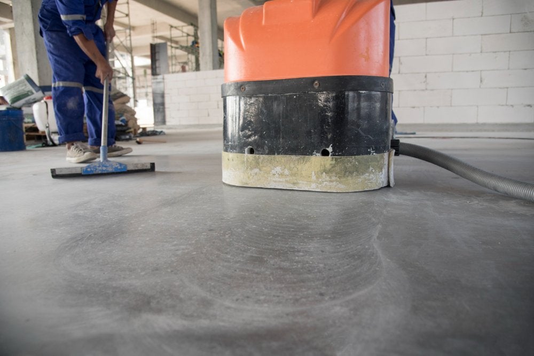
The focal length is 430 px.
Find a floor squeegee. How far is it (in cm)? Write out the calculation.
Location: (103, 158)
Edge pixels: (98, 174), (108, 44)
Size in pixels = sqrt((108 - 98)^2 + (174 - 44)^2) = 130 px
True size ≈ 68.5 cm
Distance from the camera = focal length * true size / size in pixels = 430 * 68.5 / 130 = 226.6 cm
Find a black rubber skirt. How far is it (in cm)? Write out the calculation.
Location: (308, 116)
Edge pixels: (224, 119), (390, 114)
Size in pixels = sqrt((390 - 224)^2 + (119 - 114)^2) = 166 px
True size ≈ 69.5 cm
Distance from the camera = focal length * true size / size in pixels = 430 * 69.5 / 166 = 180.0 cm
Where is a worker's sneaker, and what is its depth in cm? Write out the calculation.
Location: (112, 150)
Edge pixels: (89, 148), (131, 151)
Size in pixels = sqrt((131 - 89)^2 + (151 - 148)^2) = 42 px
True size ≈ 30.3 cm
Distance from the camera = focal length * true size / size in pixels = 430 * 30.3 / 42 = 310.2 cm
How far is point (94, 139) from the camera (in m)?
3.006
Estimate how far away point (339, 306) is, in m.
1.054
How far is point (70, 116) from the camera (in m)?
2.790
